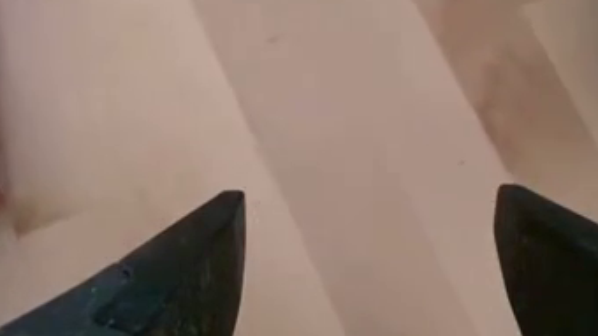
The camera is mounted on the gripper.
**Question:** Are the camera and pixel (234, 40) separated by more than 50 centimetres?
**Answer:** nope

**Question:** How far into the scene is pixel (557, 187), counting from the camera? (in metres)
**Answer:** 0.249 metres

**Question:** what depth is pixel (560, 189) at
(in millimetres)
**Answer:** 249 millimetres

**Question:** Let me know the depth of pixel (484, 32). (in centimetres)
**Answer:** 25.9 centimetres

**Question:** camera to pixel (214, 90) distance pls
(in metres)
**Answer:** 0.234 metres

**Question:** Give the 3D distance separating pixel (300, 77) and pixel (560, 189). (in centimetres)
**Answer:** 12.4 centimetres

